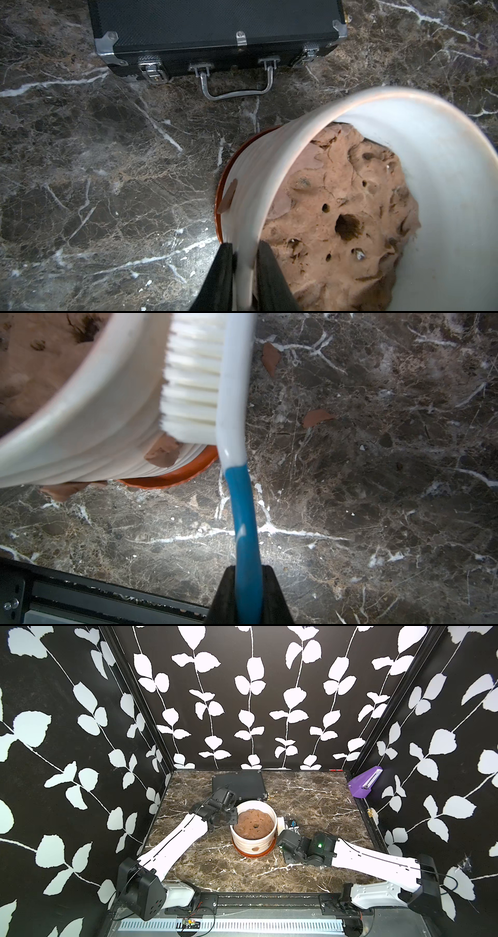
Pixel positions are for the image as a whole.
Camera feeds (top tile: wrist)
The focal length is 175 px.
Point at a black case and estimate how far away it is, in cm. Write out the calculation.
Location: (216, 29)
Opposite edges: (95, 50), (333, 50)
Size in the image = 333 - 95 = 238 px
Physical size ≈ 29.5 cm
Depth = focal length × physical size / size in the image = 175 × 29.5 / 238 = 21.7 cm
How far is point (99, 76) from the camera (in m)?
0.227
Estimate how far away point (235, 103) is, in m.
0.262
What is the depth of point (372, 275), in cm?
14.0
